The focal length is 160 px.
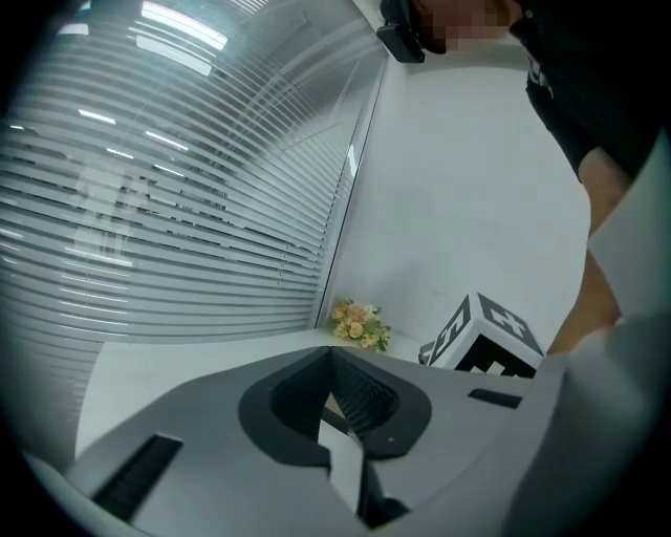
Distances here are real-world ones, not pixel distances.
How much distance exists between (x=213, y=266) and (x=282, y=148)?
296 mm

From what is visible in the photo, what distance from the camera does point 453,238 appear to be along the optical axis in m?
0.49

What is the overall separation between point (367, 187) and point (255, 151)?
0.47m

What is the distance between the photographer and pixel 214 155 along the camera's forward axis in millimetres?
204

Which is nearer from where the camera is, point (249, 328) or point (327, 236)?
point (249, 328)

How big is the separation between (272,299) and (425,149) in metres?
0.82

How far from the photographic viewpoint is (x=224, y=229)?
0.26 meters

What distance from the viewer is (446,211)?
498mm

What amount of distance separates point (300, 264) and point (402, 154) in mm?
634

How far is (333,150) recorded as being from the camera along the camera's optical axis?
1.381 ft

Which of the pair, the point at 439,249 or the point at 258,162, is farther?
the point at 439,249

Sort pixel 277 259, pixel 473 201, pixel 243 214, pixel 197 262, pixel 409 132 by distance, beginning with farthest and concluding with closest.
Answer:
pixel 409 132 > pixel 473 201 > pixel 277 259 > pixel 243 214 > pixel 197 262

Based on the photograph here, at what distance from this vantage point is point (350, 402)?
0.08m

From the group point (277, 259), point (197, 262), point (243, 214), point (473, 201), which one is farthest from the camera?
point (473, 201)

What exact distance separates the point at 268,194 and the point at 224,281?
0.20 meters

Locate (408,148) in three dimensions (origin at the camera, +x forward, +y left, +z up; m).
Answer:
(0.560, -0.324, 0.529)

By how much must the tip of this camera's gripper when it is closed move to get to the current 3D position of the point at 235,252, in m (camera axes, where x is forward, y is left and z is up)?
(0.169, 0.202, 0.085)

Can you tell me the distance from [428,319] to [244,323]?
592 mm

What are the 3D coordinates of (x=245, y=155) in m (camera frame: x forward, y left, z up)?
(0.247, 0.174, 0.221)

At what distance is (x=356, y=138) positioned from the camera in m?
0.48

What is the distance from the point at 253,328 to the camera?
331 millimetres

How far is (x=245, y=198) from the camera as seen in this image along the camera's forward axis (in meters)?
0.27

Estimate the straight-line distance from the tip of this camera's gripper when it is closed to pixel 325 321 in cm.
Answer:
40.5

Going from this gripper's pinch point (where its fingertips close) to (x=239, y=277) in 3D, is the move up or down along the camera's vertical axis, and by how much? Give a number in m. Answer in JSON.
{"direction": "up", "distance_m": 0.035}

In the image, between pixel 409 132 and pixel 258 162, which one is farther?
pixel 409 132

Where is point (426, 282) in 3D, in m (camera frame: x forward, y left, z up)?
(0.533, -0.336, -0.052)

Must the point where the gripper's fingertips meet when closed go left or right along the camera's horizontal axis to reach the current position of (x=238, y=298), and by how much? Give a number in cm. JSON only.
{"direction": "left", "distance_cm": 20.8}
